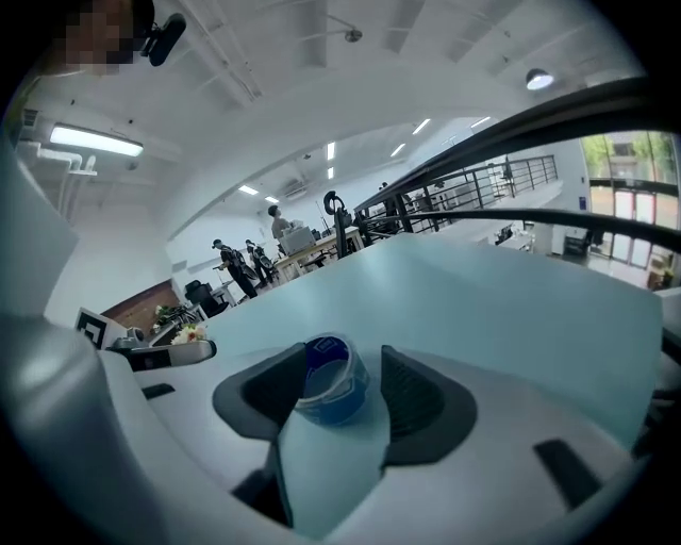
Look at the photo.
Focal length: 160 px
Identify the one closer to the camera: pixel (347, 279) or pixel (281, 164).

Pixel (347, 279)

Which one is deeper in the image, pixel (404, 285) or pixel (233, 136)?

Pixel (233, 136)

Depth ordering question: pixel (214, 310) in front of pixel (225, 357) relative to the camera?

No

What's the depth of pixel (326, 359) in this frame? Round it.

7 inches

